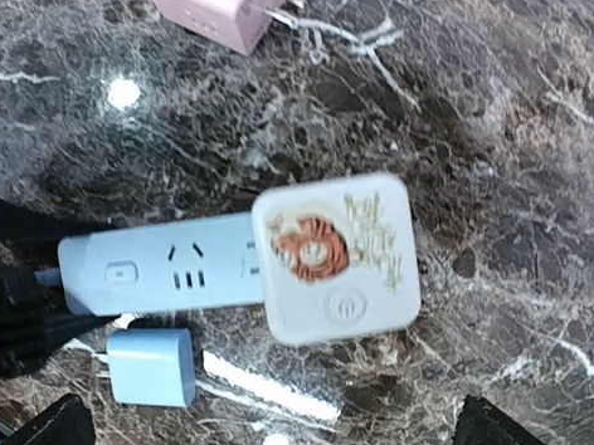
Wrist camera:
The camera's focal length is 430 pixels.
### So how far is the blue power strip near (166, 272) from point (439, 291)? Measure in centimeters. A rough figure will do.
15 centimetres

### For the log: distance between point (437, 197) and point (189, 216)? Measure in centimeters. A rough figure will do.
14 centimetres

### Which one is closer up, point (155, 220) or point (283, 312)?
point (283, 312)

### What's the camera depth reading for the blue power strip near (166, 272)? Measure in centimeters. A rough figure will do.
21 centimetres

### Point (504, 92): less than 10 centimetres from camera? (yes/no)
no

